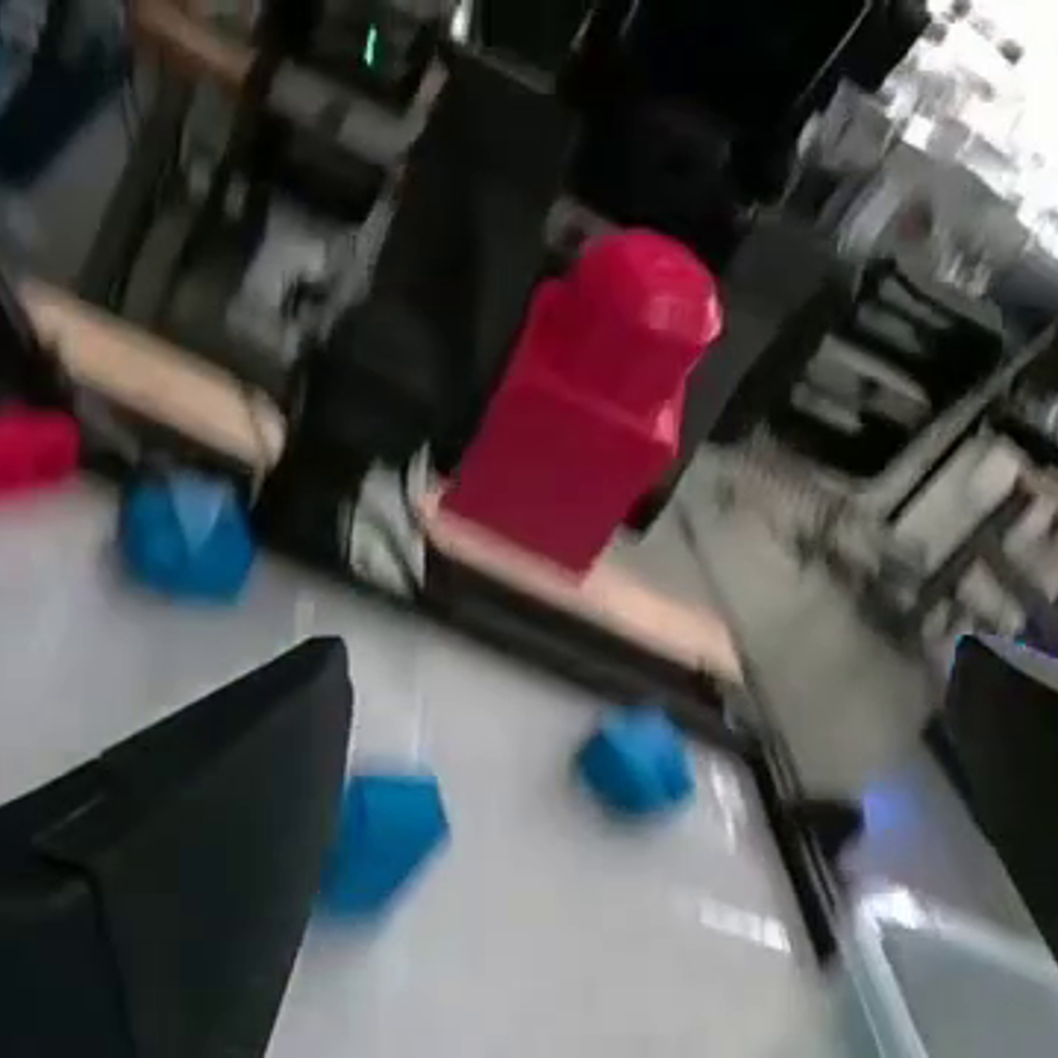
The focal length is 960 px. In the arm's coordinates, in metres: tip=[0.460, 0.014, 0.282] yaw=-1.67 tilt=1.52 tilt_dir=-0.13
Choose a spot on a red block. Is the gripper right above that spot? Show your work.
Red block: at (586, 398)
Where the gripper would land: below the image
Offset right in the image ≈ -0.015 m
Offset up in the image ≈ 0.048 m
Image right, in the arm's axes = (cos(yaw), sin(yaw)) = (cos(-1.67), sin(-1.67)) = (-0.099, -0.995)
Image up, in the arm's axes = (-sin(yaw), cos(yaw)) = (0.995, -0.099)
Move = offset right × image right + offset up × image up = -0.015 × (-0.099, -0.995) + 0.048 × (0.995, -0.099) = (0.049, 0.010) m
Target = tip + move = (0.460, 0.014) + (0.049, 0.010) = (0.509, 0.024) m
Length of the move = √(0.049² + 0.010²) = 0.050 m
Lined up (within 0.02 m)? 0.050 ≥ 0.02, so no
